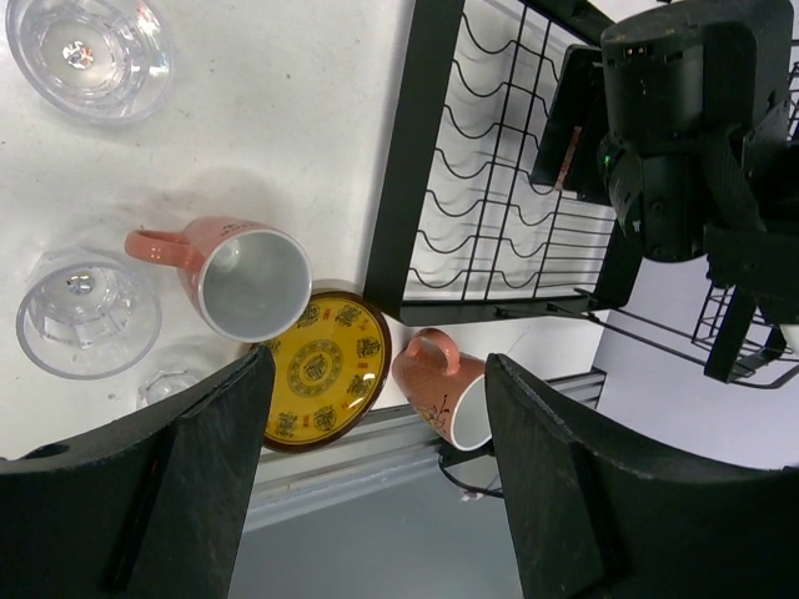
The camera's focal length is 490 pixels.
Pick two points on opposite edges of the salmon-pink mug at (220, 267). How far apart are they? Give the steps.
True size ≈ 5.7 cm
Edges: (191, 301), (260, 223)
Size in the image = √((260 - 191)² + (301 - 223)²) = 104 px
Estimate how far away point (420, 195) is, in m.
0.36
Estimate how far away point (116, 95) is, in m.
0.28
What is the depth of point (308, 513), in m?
0.49
